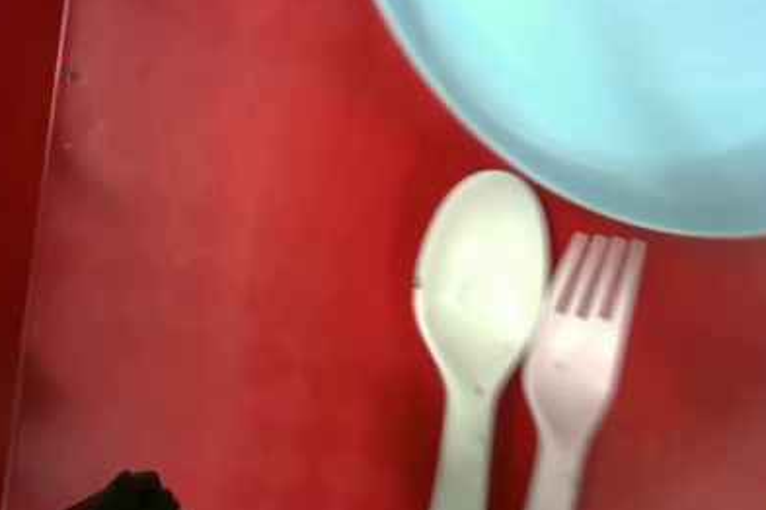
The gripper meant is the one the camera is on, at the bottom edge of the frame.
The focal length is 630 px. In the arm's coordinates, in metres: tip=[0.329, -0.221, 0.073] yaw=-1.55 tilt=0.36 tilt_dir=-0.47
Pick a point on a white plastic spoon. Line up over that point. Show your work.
White plastic spoon: at (478, 292)
Where the gripper would land: (426, 370)
Offset right in the image ≈ 0.012 m
Offset up in the image ≈ 0.022 m
Image right, in the arm's axes = (cos(yaw), sin(yaw)) = (cos(-1.55), sin(-1.55)) = (0.021, -1.000)
Image up, in the arm's axes = (-sin(yaw), cos(yaw)) = (1.000, 0.021)
Move = offset right × image right + offset up × image up = 0.012 × (0.021, -1.000) + 0.022 × (1.000, 0.021) = (0.022, -0.012) m
New position = tip + move = (0.329, -0.221) + (0.022, -0.012) = (0.351, -0.233) m
Length of the move = √(0.022² + (-0.012)²) = 0.025 m
Lined up before moving (within 0.02 m)? 0.025 ≥ 0.02, so no
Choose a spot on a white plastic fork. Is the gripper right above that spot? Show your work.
White plastic fork: at (585, 322)
Where the gripper would land: (426, 370)
Offset right in the image ≈ 0.041 m
Offset up in the image ≈ 0.013 m
Image right, in the arm's axes = (cos(yaw), sin(yaw)) = (cos(-1.55), sin(-1.55)) = (0.021, -1.000)
Image up, in the arm's axes = (-sin(yaw), cos(yaw)) = (1.000, 0.021)
Move = offset right × image right + offset up × image up = 0.041 × (0.021, -1.000) + 0.013 × (1.000, 0.021) = (0.014, -0.041) m
New position = tip + move = (0.329, -0.221) + (0.014, -0.041) = (0.343, -0.262) m
Length of the move = √(0.014² + (-0.041)²) = 0.043 m
Lined up (within 0.02 m)? 0.043 ≥ 0.02, so no
